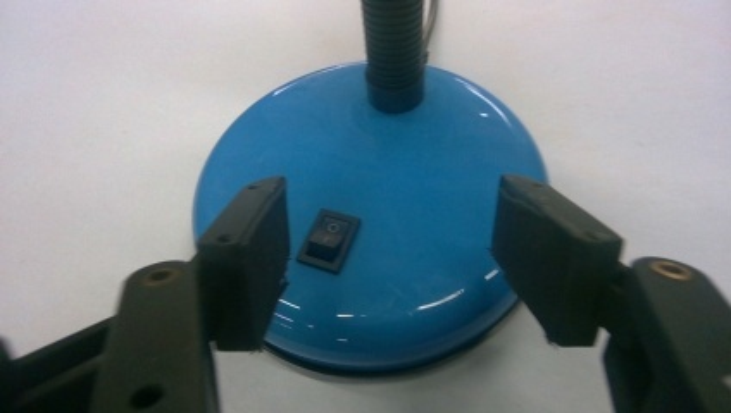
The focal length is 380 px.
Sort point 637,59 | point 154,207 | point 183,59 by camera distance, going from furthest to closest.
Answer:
1. point 183,59
2. point 637,59
3. point 154,207

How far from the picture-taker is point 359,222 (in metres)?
0.127

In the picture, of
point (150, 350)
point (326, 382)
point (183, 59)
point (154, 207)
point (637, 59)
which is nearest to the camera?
point (150, 350)

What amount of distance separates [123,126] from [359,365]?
177 millimetres

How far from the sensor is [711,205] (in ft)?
0.479

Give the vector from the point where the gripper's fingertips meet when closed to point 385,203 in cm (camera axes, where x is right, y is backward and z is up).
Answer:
(-0.2, -1.9, 0.9)

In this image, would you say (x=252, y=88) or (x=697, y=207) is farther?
(x=252, y=88)

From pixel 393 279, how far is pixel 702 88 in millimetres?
185

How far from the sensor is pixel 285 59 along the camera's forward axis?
218mm

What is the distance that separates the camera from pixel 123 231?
16.1 centimetres

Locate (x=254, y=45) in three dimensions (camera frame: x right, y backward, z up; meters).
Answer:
(-0.067, -0.227, 0.099)

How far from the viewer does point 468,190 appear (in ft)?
0.433

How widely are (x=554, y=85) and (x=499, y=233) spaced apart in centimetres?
12.9

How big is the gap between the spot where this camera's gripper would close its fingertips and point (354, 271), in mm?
18

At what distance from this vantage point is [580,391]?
0.115m

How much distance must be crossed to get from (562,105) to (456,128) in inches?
2.79

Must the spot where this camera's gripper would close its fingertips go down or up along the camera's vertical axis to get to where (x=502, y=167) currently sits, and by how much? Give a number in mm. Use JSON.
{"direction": "up", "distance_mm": 23}

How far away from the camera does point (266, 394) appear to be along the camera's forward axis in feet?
0.401

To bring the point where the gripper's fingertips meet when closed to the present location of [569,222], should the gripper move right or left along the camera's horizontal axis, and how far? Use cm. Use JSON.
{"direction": "right", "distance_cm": 3.3}

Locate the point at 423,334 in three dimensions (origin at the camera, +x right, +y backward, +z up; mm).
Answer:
(18, -112, -38)

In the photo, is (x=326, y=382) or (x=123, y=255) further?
(x=123, y=255)

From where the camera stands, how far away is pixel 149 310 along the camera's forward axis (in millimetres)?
61

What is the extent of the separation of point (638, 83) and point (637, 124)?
3.0 centimetres

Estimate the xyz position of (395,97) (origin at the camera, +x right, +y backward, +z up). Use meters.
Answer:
(0.013, -0.149, 0.044)

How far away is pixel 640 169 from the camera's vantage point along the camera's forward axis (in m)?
0.158

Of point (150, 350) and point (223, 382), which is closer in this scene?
point (150, 350)

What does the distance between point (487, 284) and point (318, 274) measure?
0.174 feet
